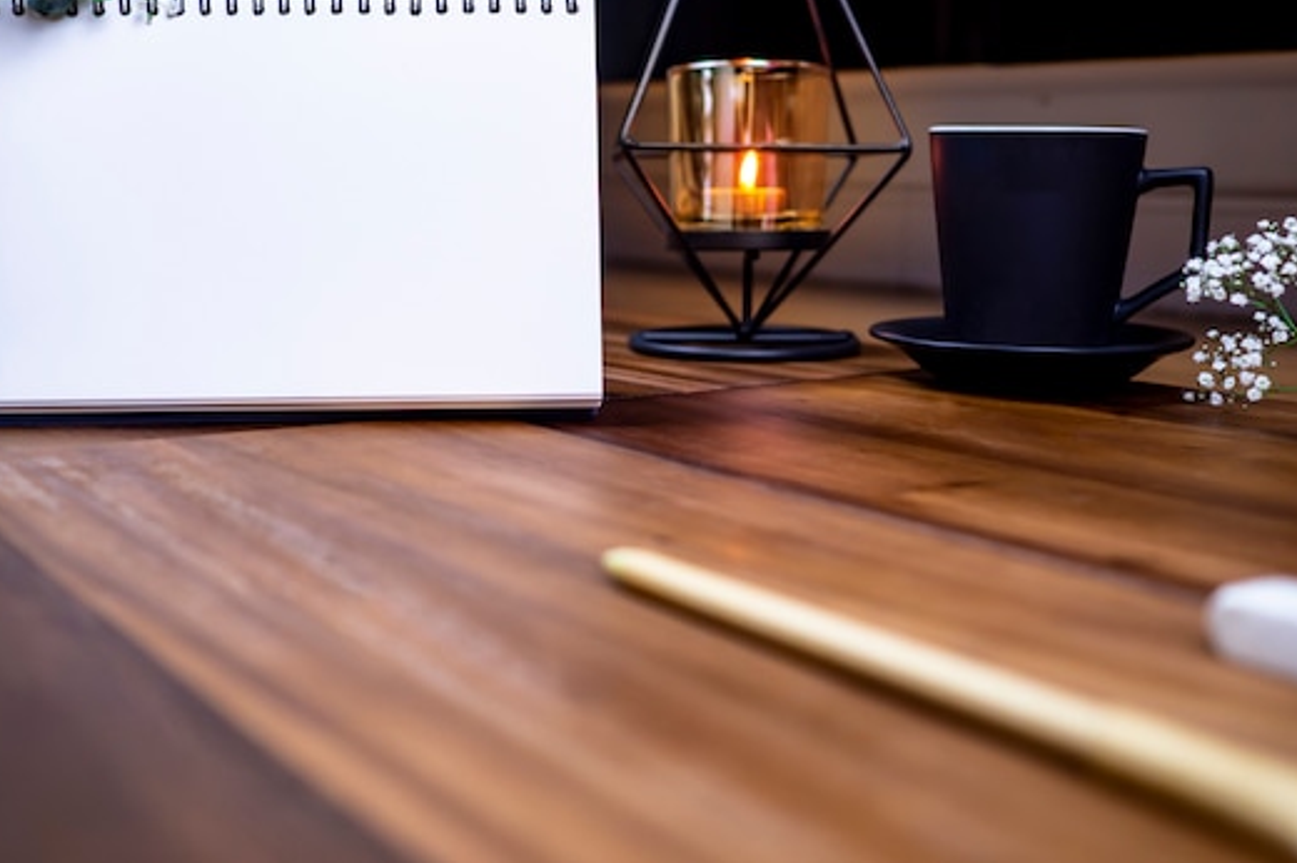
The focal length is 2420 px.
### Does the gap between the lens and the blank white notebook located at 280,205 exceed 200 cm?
no

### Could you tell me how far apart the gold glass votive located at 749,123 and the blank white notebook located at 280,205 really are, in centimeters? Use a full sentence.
The blank white notebook located at 280,205 lies at a distance from the gold glass votive located at 749,123 of about 29.1 cm.

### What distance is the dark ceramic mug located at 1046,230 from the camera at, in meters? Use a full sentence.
The camera sees the dark ceramic mug located at 1046,230 at a depth of 0.876 m.

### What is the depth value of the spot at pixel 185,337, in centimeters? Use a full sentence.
From where the picture was taken, the spot at pixel 185,337 is about 80.7 cm away.

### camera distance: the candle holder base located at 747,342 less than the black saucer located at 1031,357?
no

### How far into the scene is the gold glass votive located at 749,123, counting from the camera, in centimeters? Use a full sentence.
The camera sees the gold glass votive located at 749,123 at a depth of 104.4 cm.

